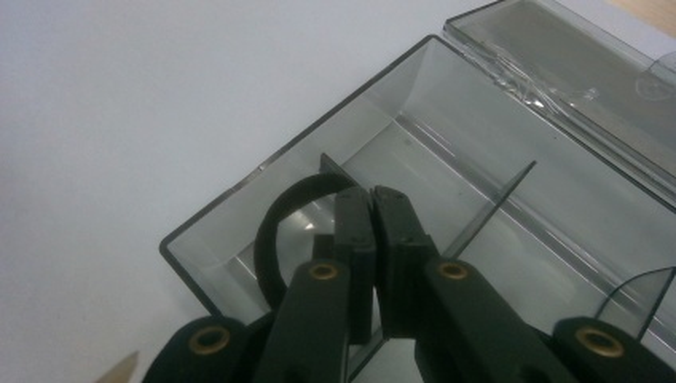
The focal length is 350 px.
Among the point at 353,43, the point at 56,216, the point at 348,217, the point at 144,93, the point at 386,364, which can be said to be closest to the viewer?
the point at 348,217

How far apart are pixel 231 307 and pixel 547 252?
131 millimetres

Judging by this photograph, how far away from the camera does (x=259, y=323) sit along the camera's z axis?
0.065 metres

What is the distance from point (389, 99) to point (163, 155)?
0.104 metres

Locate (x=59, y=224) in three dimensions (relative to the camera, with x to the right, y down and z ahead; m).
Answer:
(-0.113, 0.013, 0.140)

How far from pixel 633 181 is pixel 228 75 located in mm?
177

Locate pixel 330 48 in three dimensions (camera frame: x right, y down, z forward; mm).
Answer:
(-4, -78, 190)

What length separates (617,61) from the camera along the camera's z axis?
0.196 meters

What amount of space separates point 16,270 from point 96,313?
3.7 cm

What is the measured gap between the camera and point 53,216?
142 mm

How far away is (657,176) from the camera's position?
11.3 centimetres

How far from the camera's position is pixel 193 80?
6.89 inches

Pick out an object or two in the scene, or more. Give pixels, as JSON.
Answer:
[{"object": "black ring", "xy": [271, 240]}]

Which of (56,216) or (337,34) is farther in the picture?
(337,34)

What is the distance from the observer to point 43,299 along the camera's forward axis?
129mm

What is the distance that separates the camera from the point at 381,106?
0.142 meters

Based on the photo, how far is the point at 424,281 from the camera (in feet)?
0.222

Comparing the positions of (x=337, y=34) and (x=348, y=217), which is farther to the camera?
(x=337, y=34)
